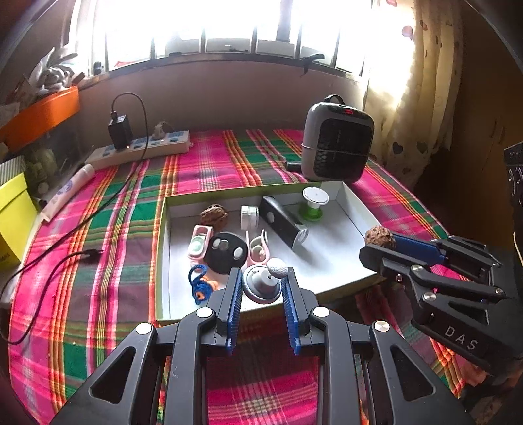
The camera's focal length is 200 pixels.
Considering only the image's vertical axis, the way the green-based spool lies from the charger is down.
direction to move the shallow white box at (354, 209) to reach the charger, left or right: left
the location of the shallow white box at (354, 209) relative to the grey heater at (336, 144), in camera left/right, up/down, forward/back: 0.013 m right, 0.100 m down and 0.021 m back
